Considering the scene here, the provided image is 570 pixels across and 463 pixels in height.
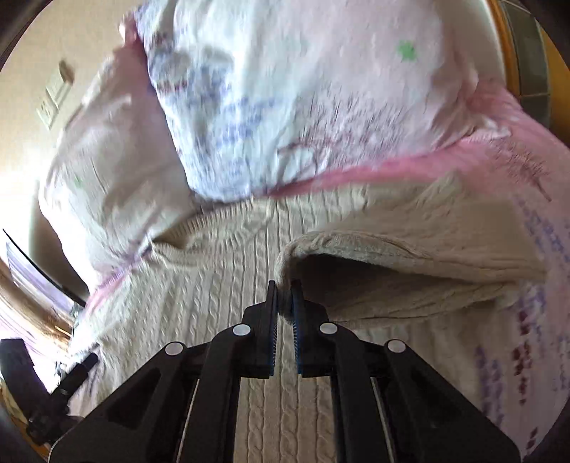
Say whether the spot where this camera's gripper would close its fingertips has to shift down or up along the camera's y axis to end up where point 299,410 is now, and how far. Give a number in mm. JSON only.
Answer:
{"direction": "down", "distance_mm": 88}

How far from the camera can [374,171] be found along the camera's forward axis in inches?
9.13

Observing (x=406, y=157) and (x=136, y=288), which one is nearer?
(x=406, y=157)

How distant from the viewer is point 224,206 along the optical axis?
0.325 meters

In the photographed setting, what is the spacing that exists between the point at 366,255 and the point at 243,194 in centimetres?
22.2

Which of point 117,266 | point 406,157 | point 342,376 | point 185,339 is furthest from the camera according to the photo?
point 117,266

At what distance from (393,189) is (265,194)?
6.25 inches

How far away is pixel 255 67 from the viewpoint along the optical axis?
17.5 centimetres

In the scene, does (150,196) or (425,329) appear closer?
(425,329)

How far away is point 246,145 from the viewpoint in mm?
230

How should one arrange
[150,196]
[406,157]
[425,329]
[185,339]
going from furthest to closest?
[150,196] → [406,157] → [185,339] → [425,329]

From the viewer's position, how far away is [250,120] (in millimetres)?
210

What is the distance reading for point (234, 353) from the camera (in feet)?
0.211

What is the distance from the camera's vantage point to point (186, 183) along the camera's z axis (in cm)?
29.9

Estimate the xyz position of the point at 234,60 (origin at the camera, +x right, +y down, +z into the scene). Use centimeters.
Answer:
(-5.3, -18.1, 17.7)

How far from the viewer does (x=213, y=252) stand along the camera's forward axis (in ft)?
0.900

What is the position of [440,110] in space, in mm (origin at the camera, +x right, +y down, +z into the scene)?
(172, -134, 169)

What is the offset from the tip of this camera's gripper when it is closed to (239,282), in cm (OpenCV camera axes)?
(-4.8, 1.7, 9.1)

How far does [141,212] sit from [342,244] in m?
0.317

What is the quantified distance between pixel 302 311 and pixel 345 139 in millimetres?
188

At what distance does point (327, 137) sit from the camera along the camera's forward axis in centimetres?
21.3

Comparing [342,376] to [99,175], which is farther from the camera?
[99,175]

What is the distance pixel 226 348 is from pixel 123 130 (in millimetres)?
322

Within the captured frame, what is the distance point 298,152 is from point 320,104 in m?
0.061

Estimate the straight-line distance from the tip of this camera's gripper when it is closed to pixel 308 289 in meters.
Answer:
0.014

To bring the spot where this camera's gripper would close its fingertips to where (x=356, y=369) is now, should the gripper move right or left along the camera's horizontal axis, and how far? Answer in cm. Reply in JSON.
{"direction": "right", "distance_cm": 2.1}

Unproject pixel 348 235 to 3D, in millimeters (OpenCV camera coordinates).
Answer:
(31, 2, 104)
